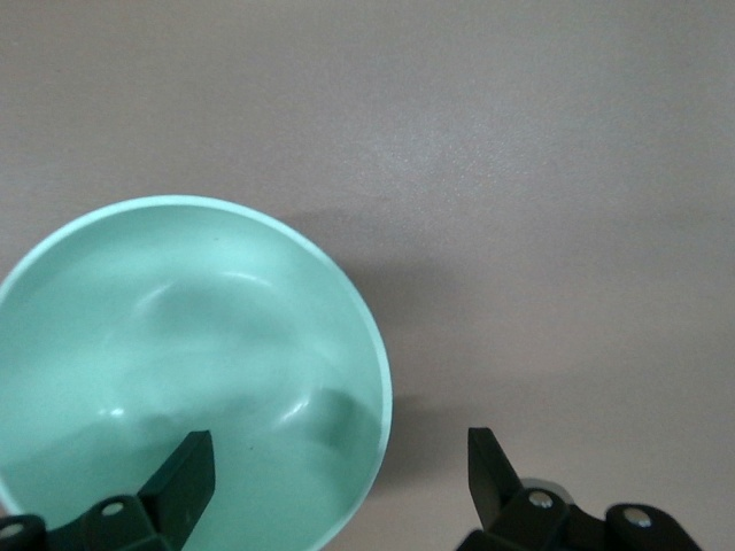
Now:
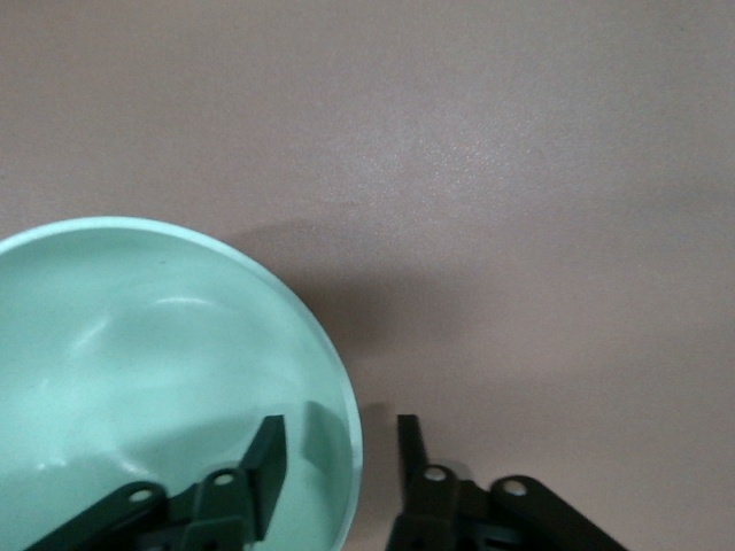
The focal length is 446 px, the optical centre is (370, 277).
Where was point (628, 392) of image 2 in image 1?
[615, 383]
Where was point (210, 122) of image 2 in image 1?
[262, 114]
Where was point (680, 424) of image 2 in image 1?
[658, 414]
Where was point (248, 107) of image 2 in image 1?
[298, 104]
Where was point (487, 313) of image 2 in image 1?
[497, 305]
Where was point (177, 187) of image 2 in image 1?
[228, 172]
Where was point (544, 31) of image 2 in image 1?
[567, 56]
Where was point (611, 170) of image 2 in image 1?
[616, 185]
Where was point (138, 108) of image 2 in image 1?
[197, 97]
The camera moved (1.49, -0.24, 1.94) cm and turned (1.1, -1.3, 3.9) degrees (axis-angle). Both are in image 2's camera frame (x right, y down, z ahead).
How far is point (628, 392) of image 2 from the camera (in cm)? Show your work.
Match in image 1: (615, 383)
Lens distortion: small
Without the rotation = (615, 383) rotated by (-1.1, 1.3, -3.9) degrees = (637, 376)
Parallax in y = 376 − 392 = -16 px
Pixels from centre = 376 − 277 = 99 px
Depth = (focal length × move down − pixels from centre × move ahead) / parallax = (446 × (-0.24) − 99 × 1.94) / (-16) = (-107.04 − 192.06) / (-16) = -299.1 / (-16) = 18.7 cm
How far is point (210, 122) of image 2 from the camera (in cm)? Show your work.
Match in image 1: (262, 114)
Lens distortion: small
Without the rotation = (262, 114) rotated by (-1.1, 1.3, -3.9) degrees = (263, 132)
Parallax in x = 263 − 210 = 53 px
Pixels from centre = 263 − 370 = -107 px
Depth = (focal length × move right − pixels from centre × move ahead) / parallax = (446 × 1.49 − (-107) × 1.94) / 53 = (664.54 − (-207.58)) / 53 = 872.12 / 53 = 16.5 cm
